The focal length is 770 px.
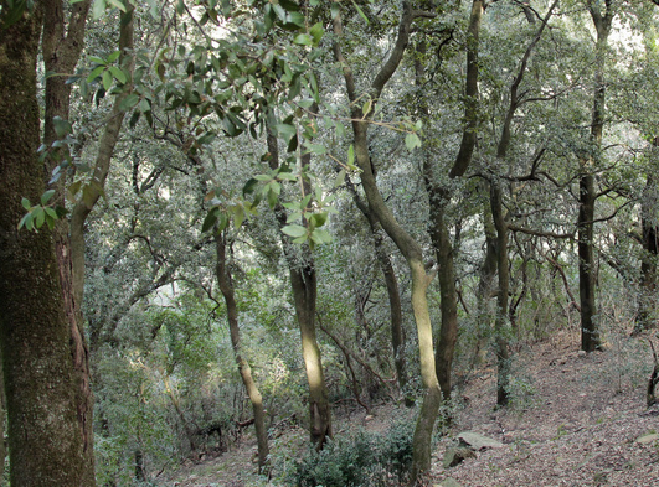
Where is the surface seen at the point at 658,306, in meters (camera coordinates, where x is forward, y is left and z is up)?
(10.92, -4.81, -0.94)

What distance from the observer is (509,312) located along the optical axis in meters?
16.2

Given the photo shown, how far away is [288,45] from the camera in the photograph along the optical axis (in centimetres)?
274

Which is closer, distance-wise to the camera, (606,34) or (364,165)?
(364,165)

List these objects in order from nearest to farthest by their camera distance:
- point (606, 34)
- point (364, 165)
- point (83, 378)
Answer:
point (83, 378) < point (364, 165) < point (606, 34)

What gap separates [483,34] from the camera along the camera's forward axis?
11.9 meters

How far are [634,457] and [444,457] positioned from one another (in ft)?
9.80

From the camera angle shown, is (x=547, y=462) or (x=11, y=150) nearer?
(x=11, y=150)

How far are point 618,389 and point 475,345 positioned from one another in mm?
5257

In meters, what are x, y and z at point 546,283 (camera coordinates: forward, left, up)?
(19.18, -5.50, -1.01)

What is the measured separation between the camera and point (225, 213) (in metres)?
2.51

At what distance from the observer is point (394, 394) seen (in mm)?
18842

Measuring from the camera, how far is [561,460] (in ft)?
27.1

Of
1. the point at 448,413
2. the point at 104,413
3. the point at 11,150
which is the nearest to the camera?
the point at 11,150

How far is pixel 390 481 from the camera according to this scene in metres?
9.29

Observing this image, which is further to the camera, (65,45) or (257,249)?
(257,249)

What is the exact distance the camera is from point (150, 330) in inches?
773

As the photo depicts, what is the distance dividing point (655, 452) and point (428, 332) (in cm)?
252

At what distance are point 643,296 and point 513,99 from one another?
3.72m

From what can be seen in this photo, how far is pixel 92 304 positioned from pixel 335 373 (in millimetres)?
7715

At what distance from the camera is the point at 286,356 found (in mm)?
16843

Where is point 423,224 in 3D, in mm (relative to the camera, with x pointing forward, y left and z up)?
(13282, -1639, 324)

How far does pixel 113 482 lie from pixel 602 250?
9.54 metres
